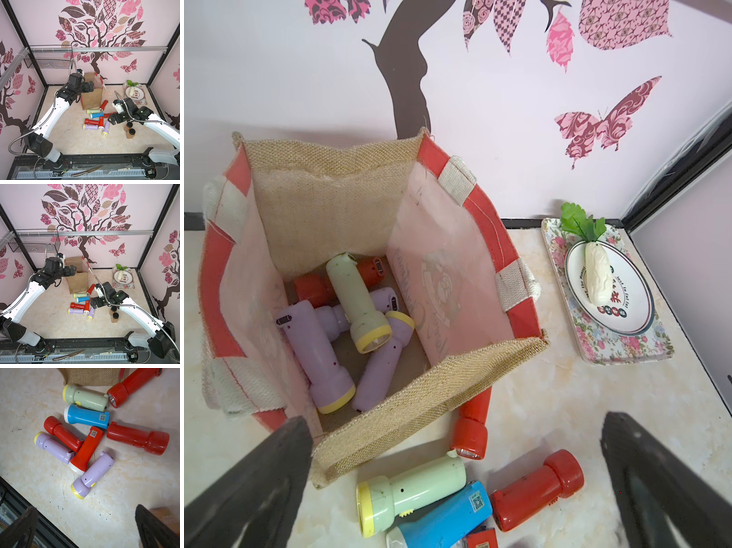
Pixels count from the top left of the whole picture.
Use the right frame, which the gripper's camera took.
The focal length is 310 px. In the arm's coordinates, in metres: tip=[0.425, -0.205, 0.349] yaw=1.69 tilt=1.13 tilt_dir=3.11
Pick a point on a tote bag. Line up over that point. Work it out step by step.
Tote bag: at (321, 204)
Going straight down, the gripper lands at: (371, 483)
Error right in the image ≈ -0.096 m
Error up in the image ≈ 0.217 m
Image right, in the arm's axes = (cos(yaw), sin(yaw)) = (cos(1.69), sin(1.69)) = (-0.119, 0.993)
Image up, in the arm's axes = (-sin(yaw), cos(yaw)) = (-0.993, -0.119)
Move = error right × image right + error up × image up = -0.096 × (-0.119, 0.993) + 0.217 × (-0.993, -0.119) = (-0.204, -0.121) m
New position = tip + move = (0.425, -0.205) + (-0.204, -0.121) = (0.221, -0.326) m
Distance to move = √((-0.204)² + (-0.121)²) = 0.237 m
Lined up already (within 0.02 m)? 0.237 ≥ 0.02, so no
